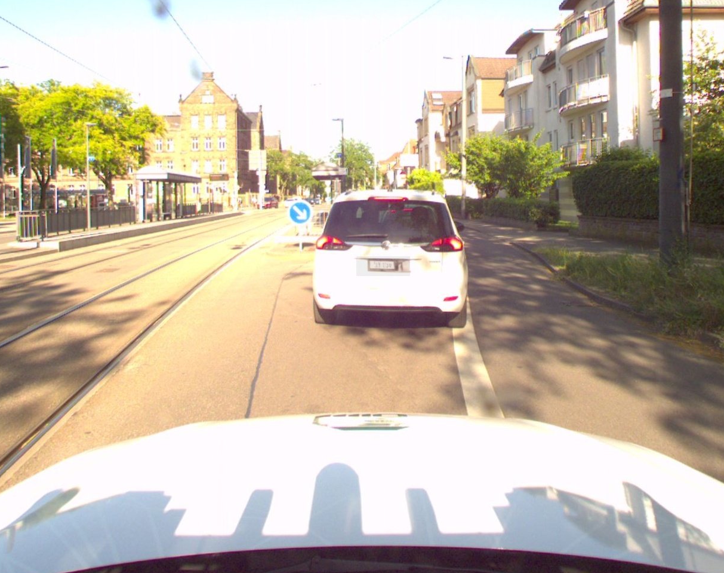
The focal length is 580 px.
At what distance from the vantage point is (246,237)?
73.6 ft

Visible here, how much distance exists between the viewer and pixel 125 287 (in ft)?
33.7

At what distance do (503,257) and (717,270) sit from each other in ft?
28.0

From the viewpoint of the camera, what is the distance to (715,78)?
18532mm

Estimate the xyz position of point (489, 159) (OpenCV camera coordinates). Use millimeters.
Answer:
(6610, -6528, 29463)

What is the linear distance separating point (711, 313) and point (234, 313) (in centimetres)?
561

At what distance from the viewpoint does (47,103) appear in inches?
2020

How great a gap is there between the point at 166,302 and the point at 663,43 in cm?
838

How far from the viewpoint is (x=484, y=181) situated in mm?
33837

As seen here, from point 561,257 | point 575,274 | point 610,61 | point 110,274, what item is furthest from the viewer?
point 610,61

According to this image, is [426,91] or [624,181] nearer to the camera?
[624,181]

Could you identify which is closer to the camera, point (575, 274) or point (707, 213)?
point (575, 274)

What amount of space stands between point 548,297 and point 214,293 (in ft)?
17.3

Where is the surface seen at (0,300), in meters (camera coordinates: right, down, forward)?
(-5.70, 0.20, 9.21)

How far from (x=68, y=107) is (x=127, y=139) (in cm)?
578

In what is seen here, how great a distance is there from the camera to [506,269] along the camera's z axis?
489 inches

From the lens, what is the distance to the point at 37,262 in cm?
1497

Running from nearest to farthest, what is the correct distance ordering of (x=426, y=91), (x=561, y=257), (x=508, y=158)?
(x=561, y=257) → (x=508, y=158) → (x=426, y=91)

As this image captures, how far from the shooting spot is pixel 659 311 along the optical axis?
7.20 m

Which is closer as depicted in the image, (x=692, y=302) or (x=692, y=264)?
(x=692, y=302)

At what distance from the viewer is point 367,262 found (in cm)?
643

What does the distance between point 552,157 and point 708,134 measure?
11.0m

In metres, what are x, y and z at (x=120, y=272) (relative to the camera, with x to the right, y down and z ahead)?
(-5.24, -0.35, 12.58)
